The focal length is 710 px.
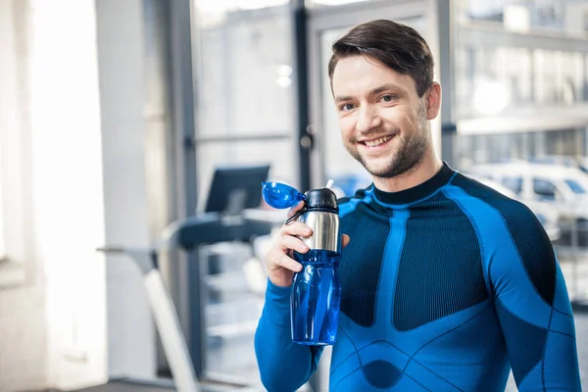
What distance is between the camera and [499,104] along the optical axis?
3.01 meters

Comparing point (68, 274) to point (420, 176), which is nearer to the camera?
point (420, 176)

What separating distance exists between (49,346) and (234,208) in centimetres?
126

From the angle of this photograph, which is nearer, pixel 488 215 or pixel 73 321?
pixel 488 215

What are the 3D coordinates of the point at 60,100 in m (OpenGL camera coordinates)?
(-1.19, 0.49, -3.61)

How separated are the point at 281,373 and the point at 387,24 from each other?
60cm

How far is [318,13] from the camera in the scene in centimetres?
351

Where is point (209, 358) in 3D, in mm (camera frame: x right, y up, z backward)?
(-520, -994, -4363)

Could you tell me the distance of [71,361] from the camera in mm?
3732

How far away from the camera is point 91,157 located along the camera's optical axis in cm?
366

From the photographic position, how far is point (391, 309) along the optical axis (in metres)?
1.15

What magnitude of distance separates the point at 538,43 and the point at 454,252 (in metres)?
2.05

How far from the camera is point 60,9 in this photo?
3.59 metres

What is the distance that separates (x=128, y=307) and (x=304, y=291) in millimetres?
2992

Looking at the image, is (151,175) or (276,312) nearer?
(276,312)

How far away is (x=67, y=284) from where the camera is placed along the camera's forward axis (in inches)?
145

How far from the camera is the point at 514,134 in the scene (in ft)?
9.82

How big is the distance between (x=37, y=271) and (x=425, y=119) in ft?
9.87

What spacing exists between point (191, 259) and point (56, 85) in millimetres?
1293

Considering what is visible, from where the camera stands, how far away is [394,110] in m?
1.08

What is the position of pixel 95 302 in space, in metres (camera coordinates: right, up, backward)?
(-1.03, -0.55, -3.71)
